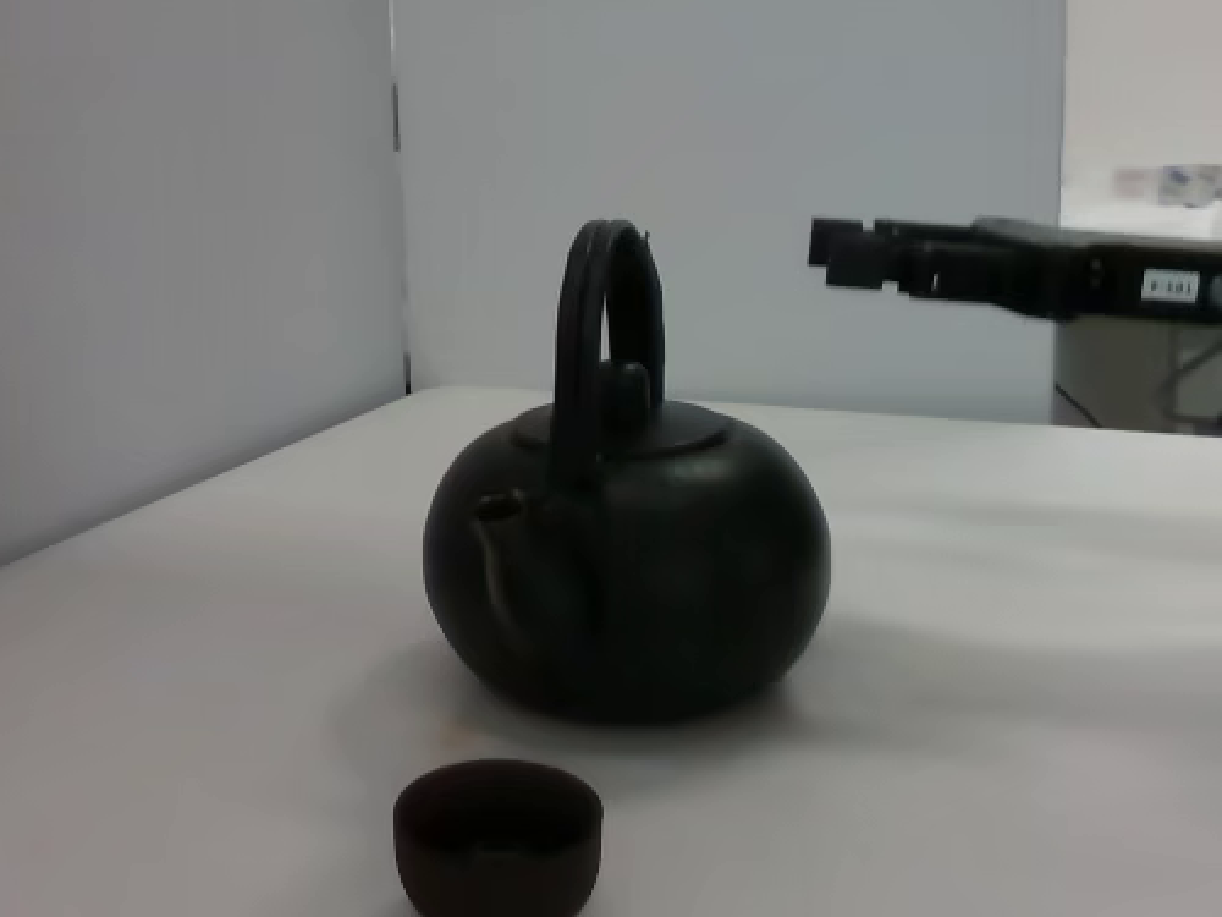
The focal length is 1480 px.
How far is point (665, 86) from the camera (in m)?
0.892
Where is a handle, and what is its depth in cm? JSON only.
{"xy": [612, 270], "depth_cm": 49.0}
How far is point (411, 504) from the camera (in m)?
0.725
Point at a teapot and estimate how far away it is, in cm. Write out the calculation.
Pixel: (626, 544)
Endpoints: (438, 617), (731, 419)
Size in the image = √((731 - 438)² + (617 - 419)²) = 354 px
True size ≈ 11.5 cm
Depth = focal length × true size / size in the image = 1480 × 11.5 / 354 = 48.1 cm
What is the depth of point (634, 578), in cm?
43.9
